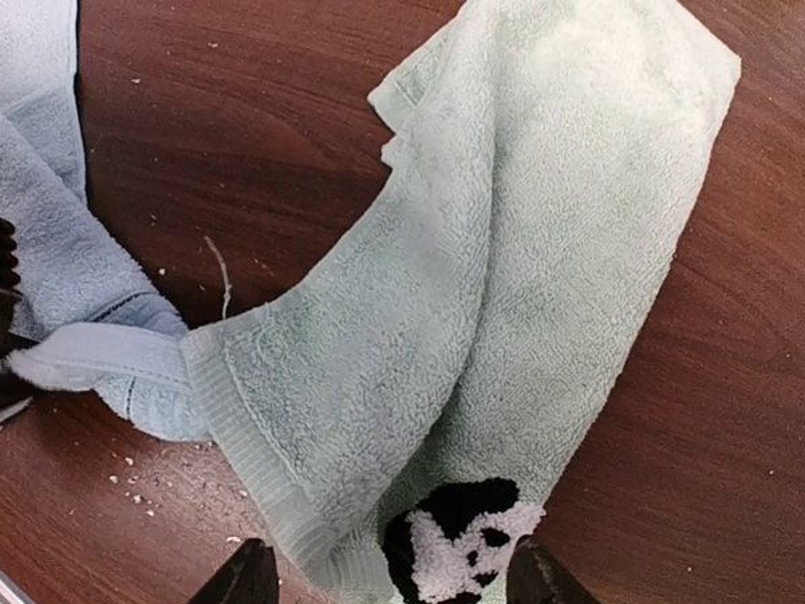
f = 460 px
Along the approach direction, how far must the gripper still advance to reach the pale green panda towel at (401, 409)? Roughly 5.5 centimeters ahead of the tips.
